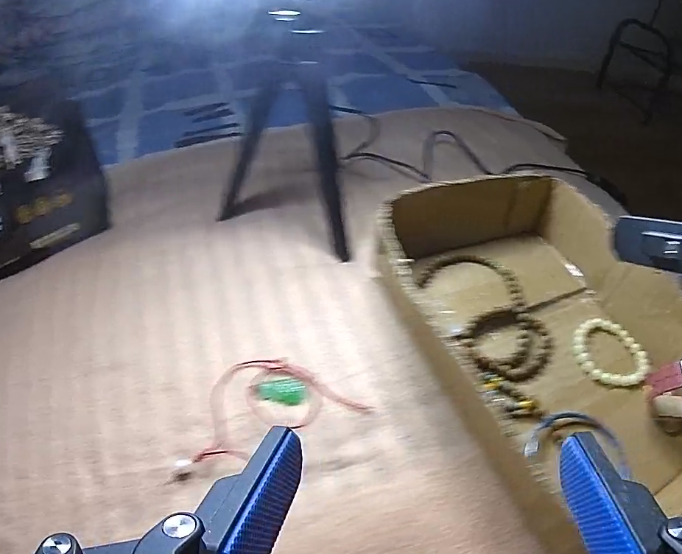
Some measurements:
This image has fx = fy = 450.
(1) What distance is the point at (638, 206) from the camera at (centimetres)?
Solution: 100.7cm.
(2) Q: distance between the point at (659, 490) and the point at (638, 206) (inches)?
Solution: 41.1in.
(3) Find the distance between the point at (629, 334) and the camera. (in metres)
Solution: 0.294m.
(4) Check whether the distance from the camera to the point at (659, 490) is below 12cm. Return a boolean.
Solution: False
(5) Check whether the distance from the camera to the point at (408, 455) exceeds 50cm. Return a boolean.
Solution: False
